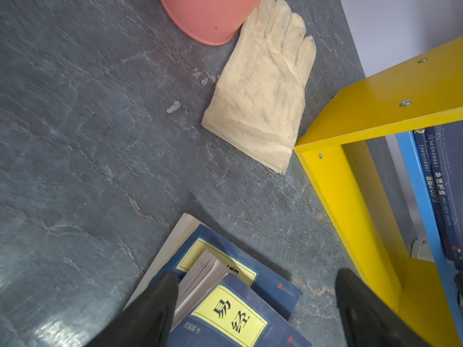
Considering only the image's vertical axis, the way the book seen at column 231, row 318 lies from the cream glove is down.
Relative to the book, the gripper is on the right.
